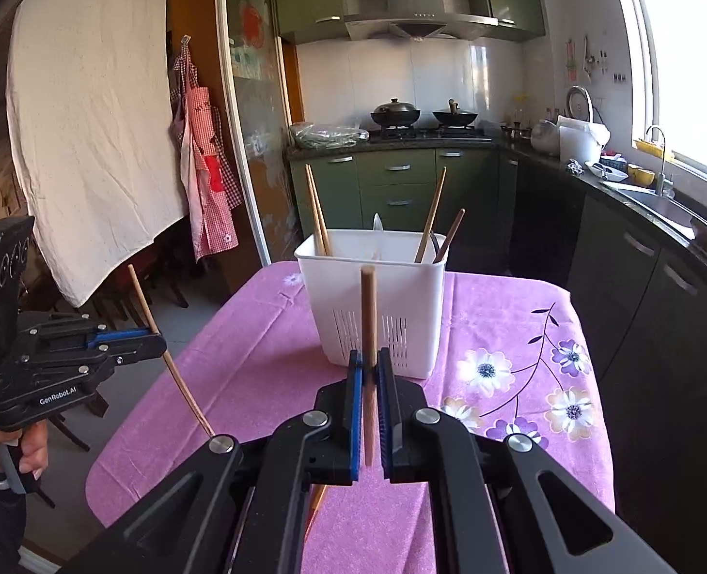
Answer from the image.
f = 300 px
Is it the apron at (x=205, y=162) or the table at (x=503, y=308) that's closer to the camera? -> the table
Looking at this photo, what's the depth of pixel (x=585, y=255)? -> ~33 inches
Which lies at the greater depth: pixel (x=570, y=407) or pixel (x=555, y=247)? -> pixel (x=555, y=247)
